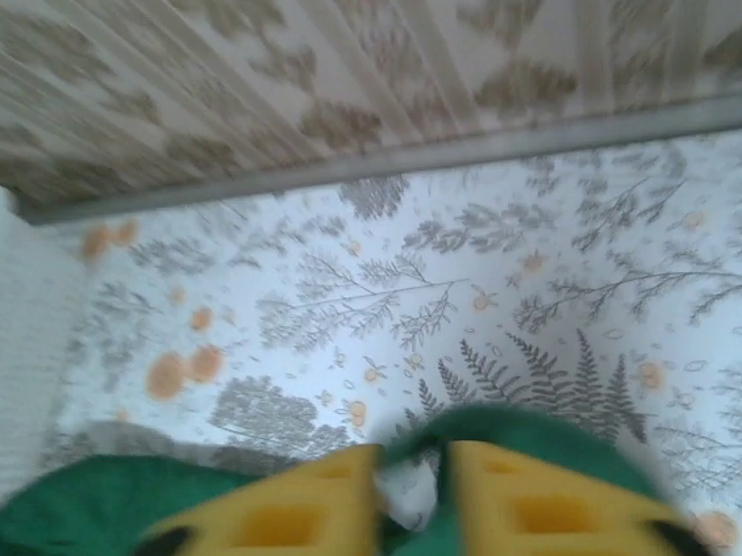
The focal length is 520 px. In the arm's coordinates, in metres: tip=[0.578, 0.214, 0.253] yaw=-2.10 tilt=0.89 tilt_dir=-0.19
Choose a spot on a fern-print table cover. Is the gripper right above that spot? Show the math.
Fern-print table cover: pixel (633, 291)
Spot straight below the gripper: (565, 471)
Error right in the image ≈ 0.051 m
Error up in the image ≈ 0.098 m
Image right, in the arm's axes = (cos(yaw), sin(yaw)) = (cos(-2.10), sin(-2.10)) = (-0.505, -0.863)
Image up, in the arm's axes = (-sin(yaw), cos(yaw)) = (0.863, -0.505)
Move = error right · image right + error up · image up = 0.051 · (-0.505, -0.863) + 0.098 · (0.863, -0.505) = (0.059, -0.094) m
Target = tip + move = (0.578, 0.214) + (0.059, -0.094) = (0.637, 0.120) m
Length of the move = √(0.059² + (-0.094)²) = 0.111 m
Lined up (within 0.02 m)? 0.111 ≥ 0.02, so no
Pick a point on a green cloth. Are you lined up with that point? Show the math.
Green cloth: pixel (74, 526)
Spot straight below the gripper: (565, 471)
Error right in the image ≈ -0.332 m
Error up in the image ≈ -0.032 m
Image right, in the arm's axes = (cos(yaw), sin(yaw)) = (cos(-2.10), sin(-2.10)) = (-0.505, -0.863)
Image up, in the arm's axes = (-sin(yaw), cos(yaw)) = (0.863, -0.505)
Move = error right · image right + error up · image up = -0.332 · (-0.505, -0.863) + (-0.032) · (0.863, -0.505) = (0.140, 0.303) m
Target = tip + move = (0.578, 0.214) + (0.140, 0.303) = (0.718, 0.517) m
Length of the move = √(0.140² + 0.303²) = 0.334 m
Lined up (within 0.02 m)? 0.334 ≥ 0.02, so no
